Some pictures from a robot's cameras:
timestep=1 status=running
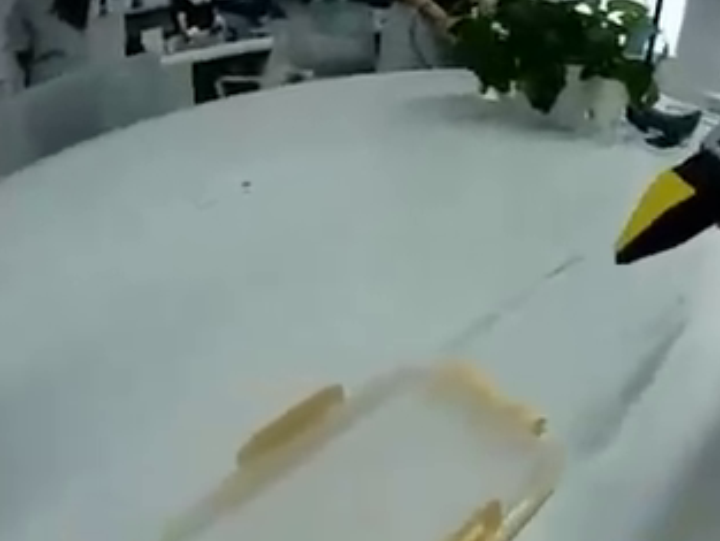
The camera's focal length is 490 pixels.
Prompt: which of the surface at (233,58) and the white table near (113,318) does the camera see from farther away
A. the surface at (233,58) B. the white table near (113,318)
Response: A.

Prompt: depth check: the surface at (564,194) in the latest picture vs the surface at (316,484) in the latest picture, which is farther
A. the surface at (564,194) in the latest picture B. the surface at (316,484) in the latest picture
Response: A.

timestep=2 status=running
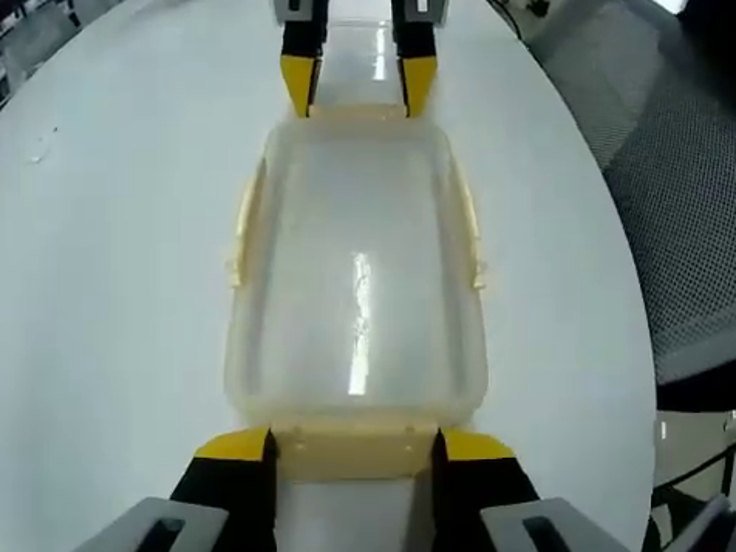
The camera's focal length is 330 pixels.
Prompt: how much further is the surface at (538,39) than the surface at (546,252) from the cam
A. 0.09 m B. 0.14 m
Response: B.

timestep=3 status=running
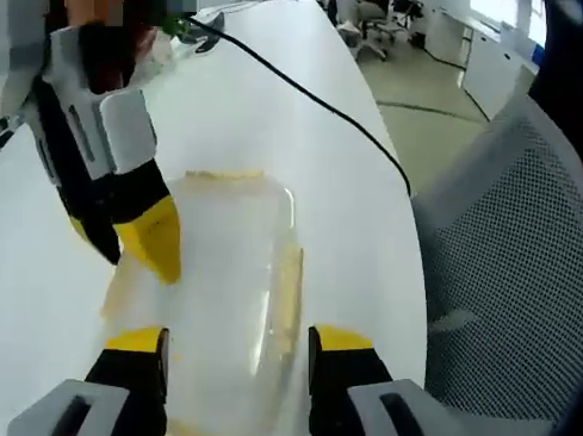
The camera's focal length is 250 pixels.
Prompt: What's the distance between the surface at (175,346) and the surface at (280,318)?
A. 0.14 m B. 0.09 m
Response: B.

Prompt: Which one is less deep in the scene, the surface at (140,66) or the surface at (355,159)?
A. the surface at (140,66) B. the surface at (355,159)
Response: B.

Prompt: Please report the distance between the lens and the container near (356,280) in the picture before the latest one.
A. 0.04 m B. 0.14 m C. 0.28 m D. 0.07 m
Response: B.

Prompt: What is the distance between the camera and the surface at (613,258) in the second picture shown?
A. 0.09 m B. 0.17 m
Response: B.

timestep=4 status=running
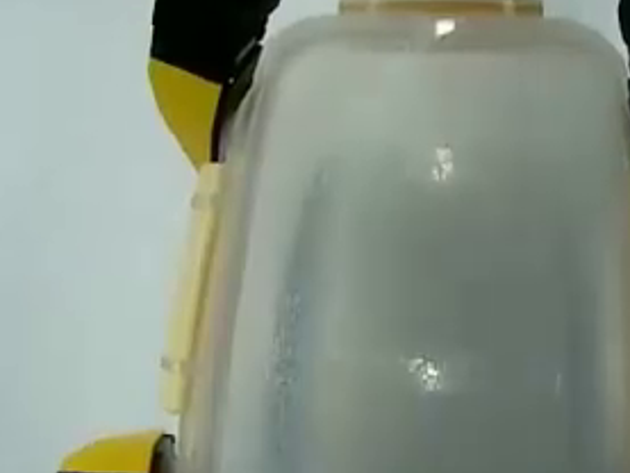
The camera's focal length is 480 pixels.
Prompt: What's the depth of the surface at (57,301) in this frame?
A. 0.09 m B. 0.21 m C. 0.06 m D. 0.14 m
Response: B.

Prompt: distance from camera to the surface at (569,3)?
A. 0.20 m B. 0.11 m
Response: A.

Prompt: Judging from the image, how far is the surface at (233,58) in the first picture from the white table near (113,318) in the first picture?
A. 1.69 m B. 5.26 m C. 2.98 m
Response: C.

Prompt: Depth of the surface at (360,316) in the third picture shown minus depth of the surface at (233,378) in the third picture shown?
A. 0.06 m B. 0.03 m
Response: B.

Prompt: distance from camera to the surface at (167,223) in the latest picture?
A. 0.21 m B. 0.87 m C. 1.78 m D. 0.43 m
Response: A.

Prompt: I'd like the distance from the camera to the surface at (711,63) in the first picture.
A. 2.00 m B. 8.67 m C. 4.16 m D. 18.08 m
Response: C.

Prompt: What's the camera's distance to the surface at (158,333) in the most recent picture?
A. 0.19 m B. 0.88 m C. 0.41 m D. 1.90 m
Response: A.

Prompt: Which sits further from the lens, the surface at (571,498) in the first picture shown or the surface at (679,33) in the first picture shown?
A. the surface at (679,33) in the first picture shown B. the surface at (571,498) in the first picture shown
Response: A.

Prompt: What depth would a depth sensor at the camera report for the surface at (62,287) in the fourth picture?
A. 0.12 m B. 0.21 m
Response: B.

